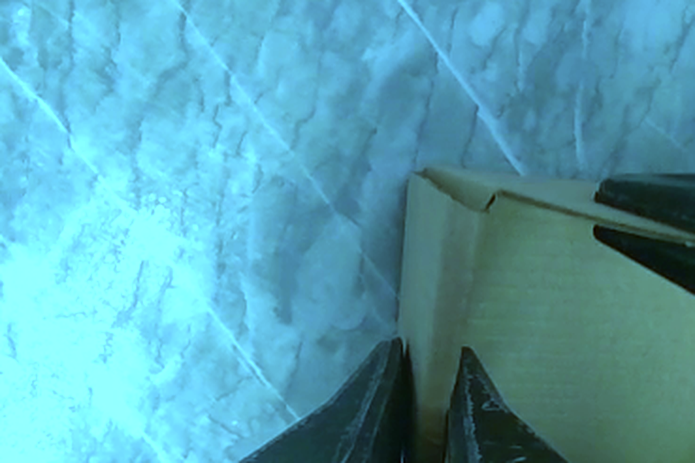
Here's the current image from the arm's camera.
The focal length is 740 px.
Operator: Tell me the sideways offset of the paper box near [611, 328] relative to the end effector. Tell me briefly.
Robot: For the paper box near [611, 328]: 4.3 cm right.
